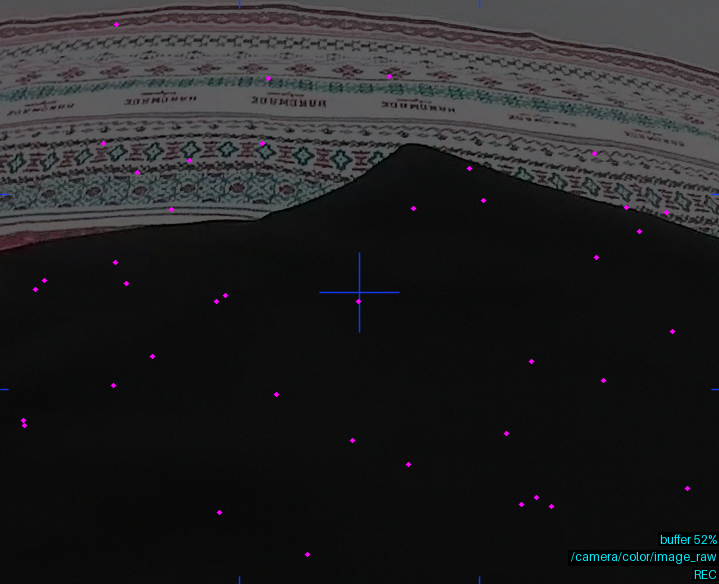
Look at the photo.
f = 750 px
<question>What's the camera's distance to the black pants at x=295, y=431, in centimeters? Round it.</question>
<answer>20</answer>
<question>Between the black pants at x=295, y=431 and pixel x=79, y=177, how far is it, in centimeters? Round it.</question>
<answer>19</answer>
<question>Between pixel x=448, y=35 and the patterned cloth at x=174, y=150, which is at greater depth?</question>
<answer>pixel x=448, y=35</answer>
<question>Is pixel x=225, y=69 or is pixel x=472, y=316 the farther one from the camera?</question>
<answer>pixel x=225, y=69</answer>
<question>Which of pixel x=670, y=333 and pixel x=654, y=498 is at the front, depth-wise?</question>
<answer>pixel x=654, y=498</answer>
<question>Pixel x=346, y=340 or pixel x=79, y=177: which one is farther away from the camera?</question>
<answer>pixel x=79, y=177</answer>
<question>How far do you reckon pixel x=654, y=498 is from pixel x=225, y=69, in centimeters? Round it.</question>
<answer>34</answer>
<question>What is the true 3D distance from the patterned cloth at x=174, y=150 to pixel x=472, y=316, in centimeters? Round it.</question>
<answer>17</answer>
